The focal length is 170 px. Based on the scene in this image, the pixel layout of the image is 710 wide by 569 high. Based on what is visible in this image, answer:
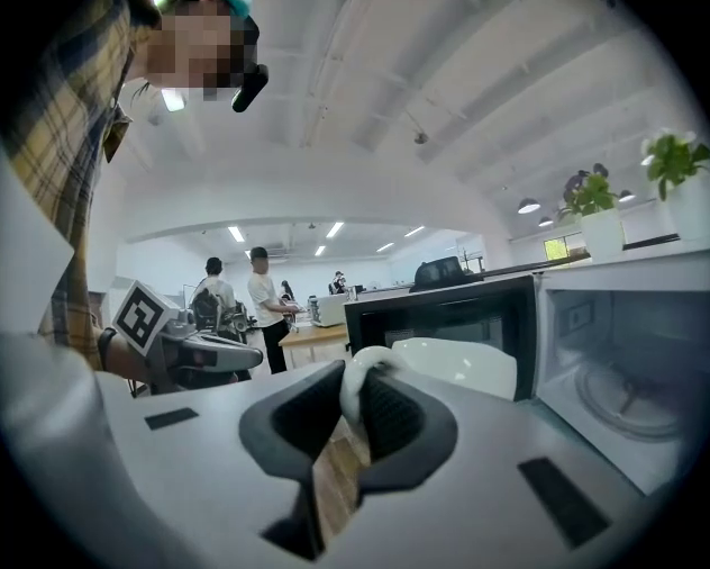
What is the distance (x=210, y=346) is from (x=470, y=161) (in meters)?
4.995

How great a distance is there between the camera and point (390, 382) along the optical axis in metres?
0.078

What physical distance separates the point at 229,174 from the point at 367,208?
2.306 meters

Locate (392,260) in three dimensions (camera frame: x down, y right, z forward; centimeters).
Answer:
(-78.6, 122.6, 541.1)

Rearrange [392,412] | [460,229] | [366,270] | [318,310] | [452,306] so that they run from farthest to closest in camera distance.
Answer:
[366,270]
[460,229]
[318,310]
[452,306]
[392,412]

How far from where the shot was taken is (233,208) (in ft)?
6.351

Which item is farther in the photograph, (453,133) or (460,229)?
(460,229)

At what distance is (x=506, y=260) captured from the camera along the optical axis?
423.8 cm

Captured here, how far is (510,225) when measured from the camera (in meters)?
4.263

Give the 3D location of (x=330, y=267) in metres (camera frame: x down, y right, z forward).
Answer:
(-0.531, -0.738, 5.119)

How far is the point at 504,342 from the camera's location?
23.5 cm

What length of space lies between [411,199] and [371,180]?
101.9 centimetres

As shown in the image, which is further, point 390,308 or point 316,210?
point 316,210

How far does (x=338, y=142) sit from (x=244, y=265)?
421.0cm

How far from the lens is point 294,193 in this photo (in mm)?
2310

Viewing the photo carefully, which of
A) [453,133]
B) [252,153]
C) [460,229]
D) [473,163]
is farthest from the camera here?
[460,229]

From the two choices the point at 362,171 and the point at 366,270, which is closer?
the point at 362,171

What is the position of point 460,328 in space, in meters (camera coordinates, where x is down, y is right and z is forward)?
(0.078, 0.182, 0.263)

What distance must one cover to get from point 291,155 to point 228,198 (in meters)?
1.179

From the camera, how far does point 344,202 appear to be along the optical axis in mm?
2678

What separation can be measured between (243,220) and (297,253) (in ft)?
8.852

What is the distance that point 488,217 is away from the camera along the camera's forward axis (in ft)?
14.444

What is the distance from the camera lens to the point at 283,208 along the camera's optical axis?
2.254 meters
